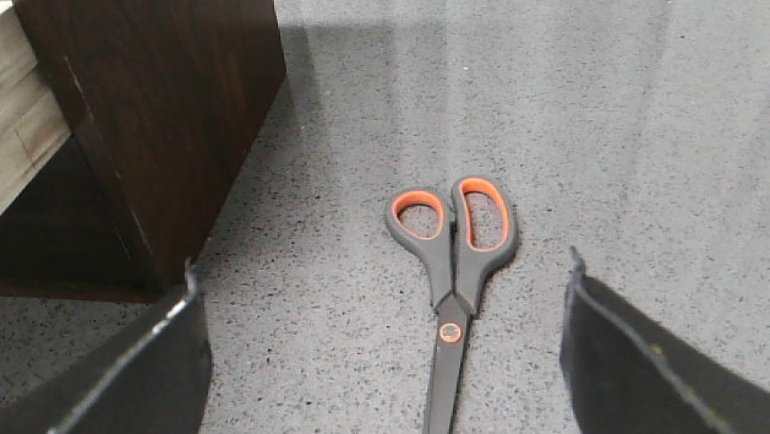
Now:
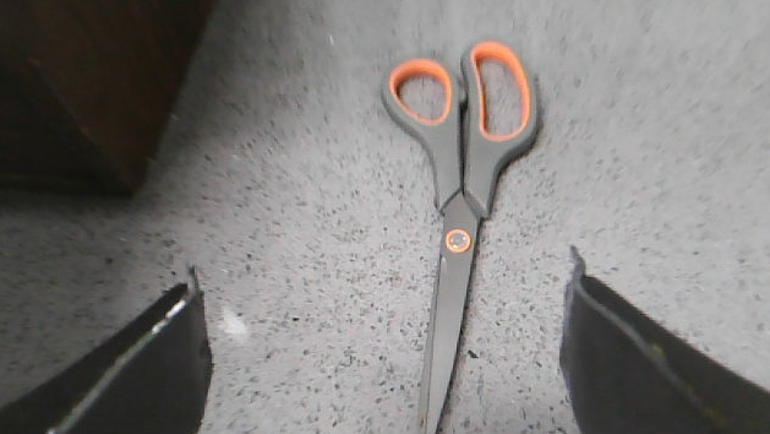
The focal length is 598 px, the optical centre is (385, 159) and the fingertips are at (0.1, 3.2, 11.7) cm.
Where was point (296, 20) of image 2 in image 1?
[315, 164]
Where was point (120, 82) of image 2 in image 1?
[175, 202]
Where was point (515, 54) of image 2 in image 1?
[496, 188]
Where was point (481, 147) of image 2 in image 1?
[469, 257]
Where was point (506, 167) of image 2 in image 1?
[491, 275]
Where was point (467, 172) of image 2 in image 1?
[458, 278]
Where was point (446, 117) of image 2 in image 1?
[439, 234]
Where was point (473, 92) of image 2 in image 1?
[461, 214]
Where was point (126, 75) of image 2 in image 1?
[180, 197]
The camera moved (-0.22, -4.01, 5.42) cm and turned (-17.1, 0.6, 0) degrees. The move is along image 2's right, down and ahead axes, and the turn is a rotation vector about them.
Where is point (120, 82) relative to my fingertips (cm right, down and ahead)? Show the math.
In image 1: (175, 202)
Lens distortion: small
With the camera's turn undone = (175, 202) rotated by (17.1, -0.6, 0) degrees = (163, 21)
Disparity in y = 21 − 82 = -61 px
Pixels from centre = 21 − 159 = -138 px
Depth = (focal length × move down − pixels from centre × move ahead) / disparity = (598 × (-4.01) − (-138) × 5.42) / (-61) = (-2397.98 − (-747.96)) / (-61) = -1650.02 / (-61) = 27.0 cm
Right of the camera ≈ -11.8 cm
Down from the camera ≈ -3.4 cm
Offset = (right, down, depth) − fingertips = (-11.8, -3.4, 27.0) − (0.1, 3.2, 11.7) = (-11.9, -6.6, 15.3) cm
Between the fingers? no
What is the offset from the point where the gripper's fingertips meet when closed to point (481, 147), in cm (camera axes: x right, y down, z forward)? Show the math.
In image 1: (469, 257)
Lens distortion: small
With the camera's turn undone = (469, 257) rotated by (17.1, -0.6, 0) degrees = (462, 77)
Disparity in y = 77 − 147 = -70 px
Pixels from centre = 77 − 159 = -82 px
Depth = (focal length × move down − pixels from centre × move ahead) / disparity = (598 × (-4.01) − (-82) × 5.42) / (-70) = (-2397.98 − (-444.44)) / (-70) = -1953.54 / (-70) = 27.9 cm
Right of the camera = (x − centre x) × depth / focal length = (481 − 385) × 27.9 / 598 = 4.5 cm
Down from the camera = (y − centre y) × depth / focal length = (147 − 159) × 27.9 / 598 = -0.6 cm
Offset = (right, down, depth) − fingertips = (4.5, -0.6, 27.9) − (0.1, 3.2, 11.7) = (4.4, -3.8, 16.2) cm
Between the fingers? no
